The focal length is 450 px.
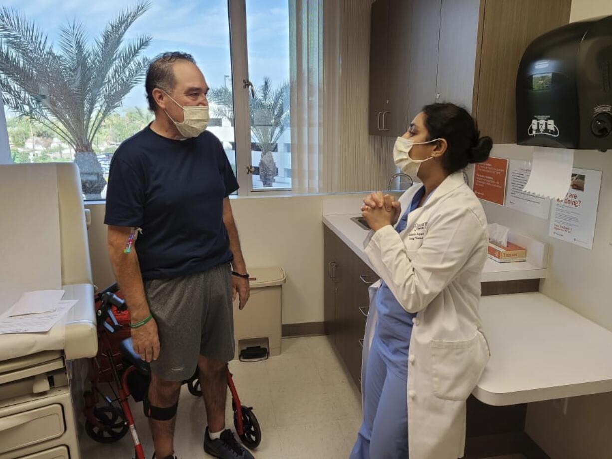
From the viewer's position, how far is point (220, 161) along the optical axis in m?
1.78

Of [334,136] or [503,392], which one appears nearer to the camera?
[503,392]

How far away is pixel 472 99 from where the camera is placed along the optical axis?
5.50ft

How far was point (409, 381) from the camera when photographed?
4.18 ft

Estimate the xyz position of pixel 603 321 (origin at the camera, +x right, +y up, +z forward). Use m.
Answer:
(1.01, -0.31, 1.53)

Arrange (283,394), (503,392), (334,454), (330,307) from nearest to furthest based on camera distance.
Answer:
1. (503,392)
2. (334,454)
3. (283,394)
4. (330,307)

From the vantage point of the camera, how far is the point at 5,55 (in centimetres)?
253

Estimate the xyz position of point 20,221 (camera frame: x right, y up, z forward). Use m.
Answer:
(-1.29, 0.03, 2.03)

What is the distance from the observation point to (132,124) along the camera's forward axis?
2770mm

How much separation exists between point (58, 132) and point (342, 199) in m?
1.77

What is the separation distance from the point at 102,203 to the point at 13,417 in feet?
4.65

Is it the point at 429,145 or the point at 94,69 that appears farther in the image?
the point at 94,69

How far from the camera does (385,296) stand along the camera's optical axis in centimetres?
140

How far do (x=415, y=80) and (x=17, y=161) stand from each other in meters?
2.34

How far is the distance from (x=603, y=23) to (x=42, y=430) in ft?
7.11

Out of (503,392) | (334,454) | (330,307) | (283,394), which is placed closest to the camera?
(503,392)

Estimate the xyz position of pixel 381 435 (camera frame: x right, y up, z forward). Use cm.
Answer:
(23, -62, 135)

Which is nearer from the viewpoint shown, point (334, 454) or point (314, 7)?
point (334, 454)

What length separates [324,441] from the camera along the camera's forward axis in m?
2.07

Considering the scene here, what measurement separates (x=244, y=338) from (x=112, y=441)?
2.96 ft

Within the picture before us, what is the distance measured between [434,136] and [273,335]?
1862 millimetres

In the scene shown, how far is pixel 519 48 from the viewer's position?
162 centimetres

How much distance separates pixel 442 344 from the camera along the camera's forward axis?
1.21 meters
